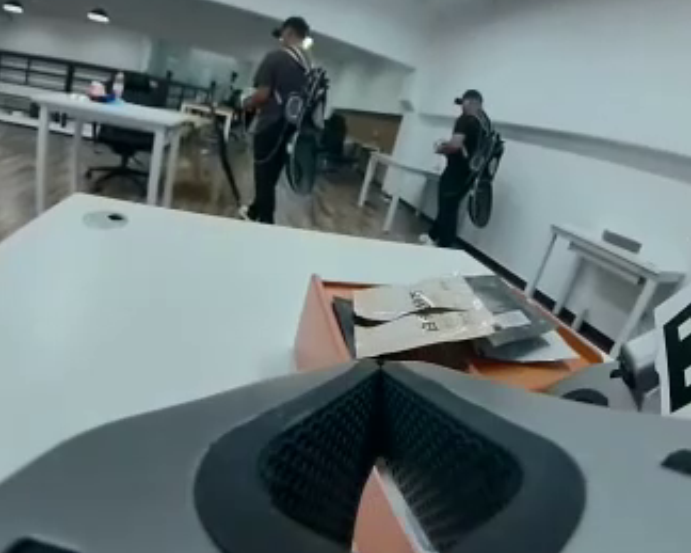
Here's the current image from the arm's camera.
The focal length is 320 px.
Who's farther from the camera here, the surface at (395, 455) or the surface at (346, 39)?
=> the surface at (346, 39)
is the surface at (92, 30) closer than 6 m to the camera
=> yep
I want to know how far the surface at (506, 182) is from the camera. Measure in metres. Roughly is fine.
=> 2.8 m
I wonder if the surface at (397, 58) is further away from the camera than the surface at (421, 481).
=> yep
What distance is the surface at (301, 295) from the camera at in metres? Roughly is fine.
=> 0.4 m
What is the Euclidean distance between the surface at (395, 455) and the surface at (506, 182) in metres? Roughly is fine.
=> 3.3 m
